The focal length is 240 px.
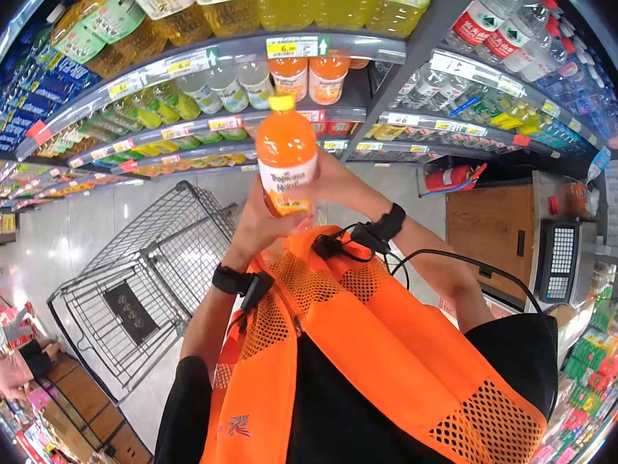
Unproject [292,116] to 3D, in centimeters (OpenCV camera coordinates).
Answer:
(-2.1, -14.8, 28.1)

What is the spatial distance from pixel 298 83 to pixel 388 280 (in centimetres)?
44.6

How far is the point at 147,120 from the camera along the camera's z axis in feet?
1.596

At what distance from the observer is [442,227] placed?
1466 millimetres

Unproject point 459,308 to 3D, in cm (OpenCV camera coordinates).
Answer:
(22.2, 11.3, 28.7)

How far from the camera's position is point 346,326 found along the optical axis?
22.9cm

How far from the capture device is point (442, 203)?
1377 millimetres

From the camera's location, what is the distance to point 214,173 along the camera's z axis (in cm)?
127.5

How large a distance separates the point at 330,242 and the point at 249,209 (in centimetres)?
15.6

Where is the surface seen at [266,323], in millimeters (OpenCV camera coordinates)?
(-58, 125, 307)

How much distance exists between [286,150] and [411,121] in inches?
18.59

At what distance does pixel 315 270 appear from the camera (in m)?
0.363

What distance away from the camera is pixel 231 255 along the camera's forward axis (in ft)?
1.122

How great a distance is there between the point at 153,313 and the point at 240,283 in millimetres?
772

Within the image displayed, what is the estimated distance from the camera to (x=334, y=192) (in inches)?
13.67

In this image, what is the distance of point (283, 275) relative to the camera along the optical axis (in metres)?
0.418

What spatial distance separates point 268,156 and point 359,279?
22.2cm
